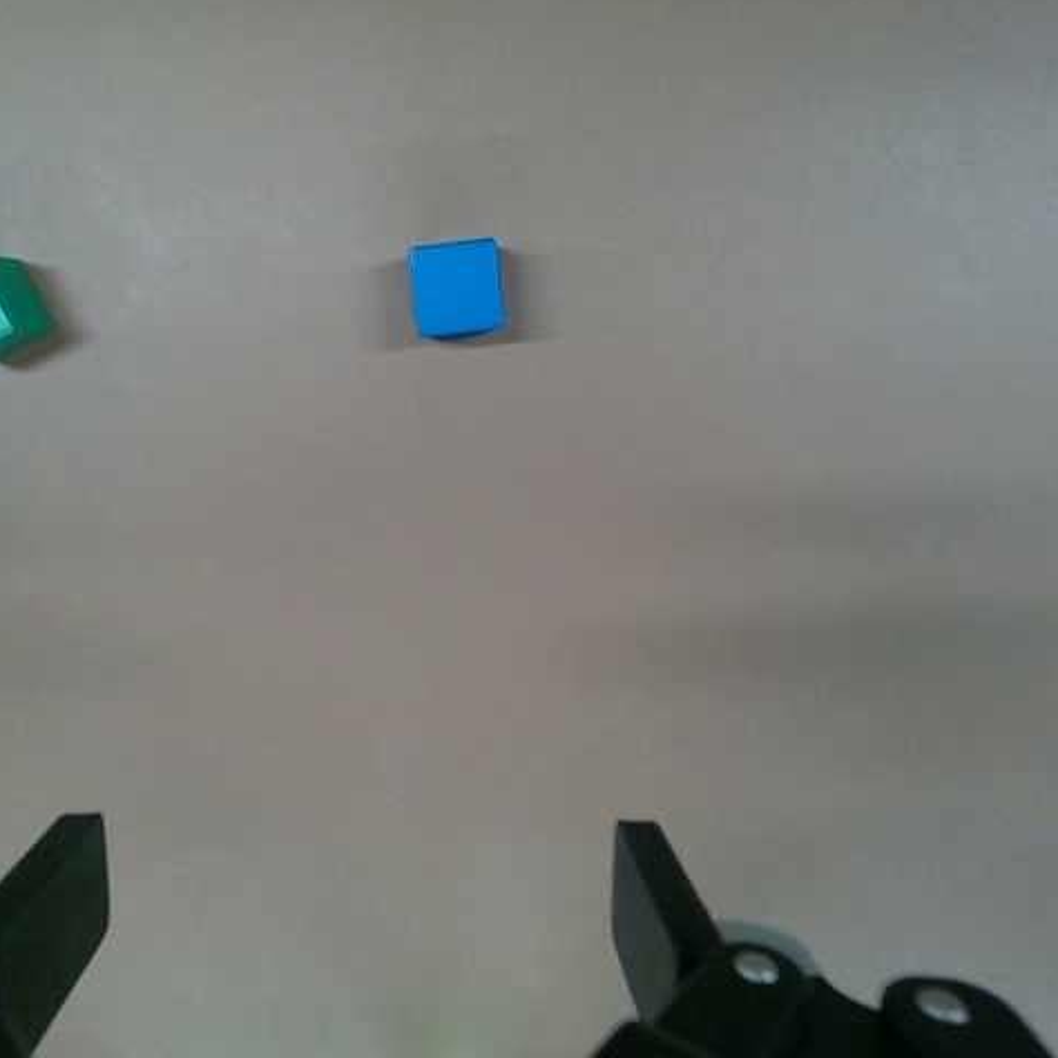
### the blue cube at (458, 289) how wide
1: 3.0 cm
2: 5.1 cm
2: 5.1 cm

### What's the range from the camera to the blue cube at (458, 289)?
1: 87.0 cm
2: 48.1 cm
2: 48.1 cm

